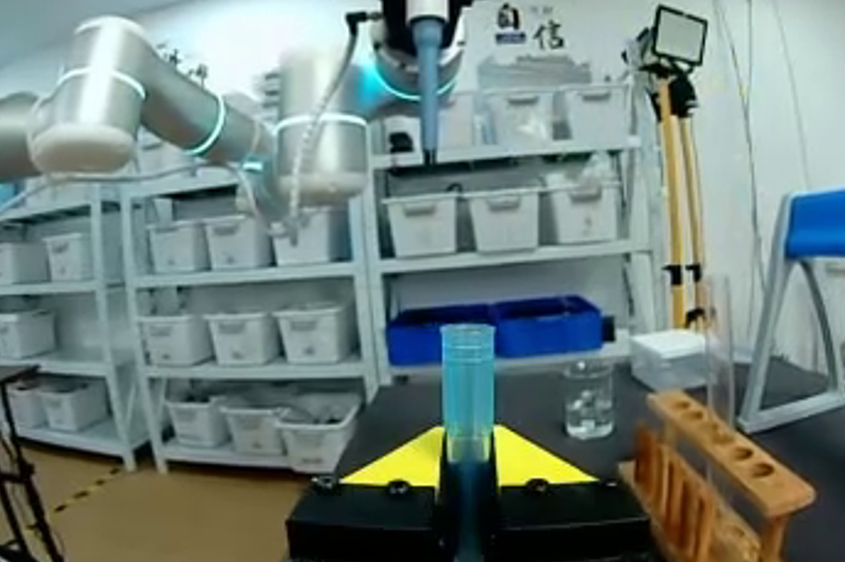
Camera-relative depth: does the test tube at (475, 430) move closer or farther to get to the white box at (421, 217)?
farther

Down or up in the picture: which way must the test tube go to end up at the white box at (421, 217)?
up

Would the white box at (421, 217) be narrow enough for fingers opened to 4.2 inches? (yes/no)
no

